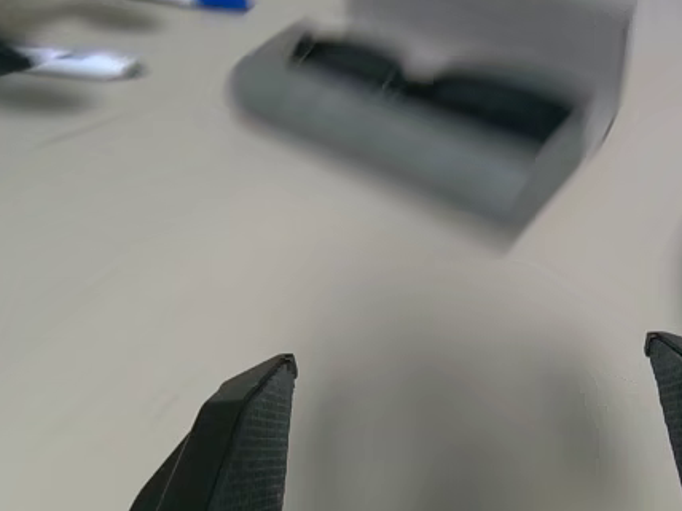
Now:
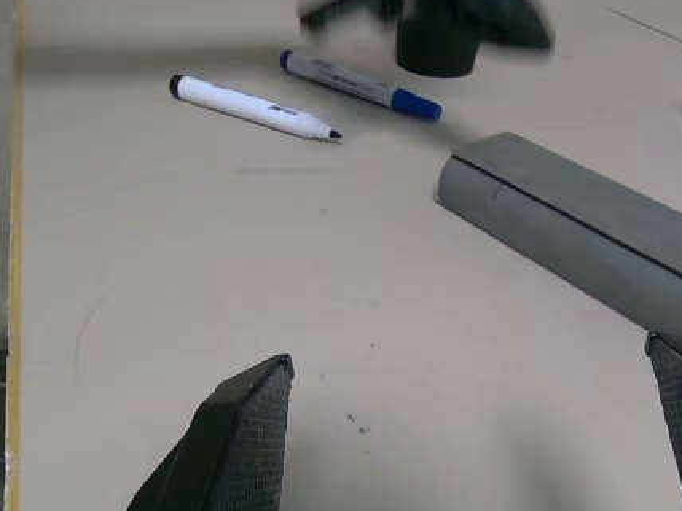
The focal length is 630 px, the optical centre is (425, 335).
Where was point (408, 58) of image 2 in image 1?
out of view
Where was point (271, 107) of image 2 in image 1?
[62, 57]
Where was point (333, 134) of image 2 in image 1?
[132, 69]
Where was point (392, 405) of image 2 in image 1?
[189, 377]
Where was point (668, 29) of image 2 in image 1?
out of view
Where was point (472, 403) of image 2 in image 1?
[263, 356]
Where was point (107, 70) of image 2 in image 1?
out of view
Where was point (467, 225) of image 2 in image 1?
[271, 145]
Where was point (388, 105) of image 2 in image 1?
[193, 7]
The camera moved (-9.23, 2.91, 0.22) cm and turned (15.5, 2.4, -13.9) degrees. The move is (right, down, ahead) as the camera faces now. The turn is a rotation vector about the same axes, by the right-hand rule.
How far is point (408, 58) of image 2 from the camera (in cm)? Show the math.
Same point in image 1: out of view, so can't triangulate
Depth: about 47.1 cm
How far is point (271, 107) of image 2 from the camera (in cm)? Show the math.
Same point in image 1: (62, 57)
Lens distortion: small
Without the rotation = (62, 57) rotated by (-15.5, -2.4, 13.9) degrees = (115, 164)
Parallax in x = 115 - 271 = -156 px
Pixels from centre = 115 - 425 = -310 px
Depth = (focal length * move right - pixels from centre * move ahead) / parallax = (630 * (-9.23) - (-310) * 0.22) / (-156) = (-5814.9 - (-68.2)) / (-156) = -5746.7 / (-156) = 36.8 cm
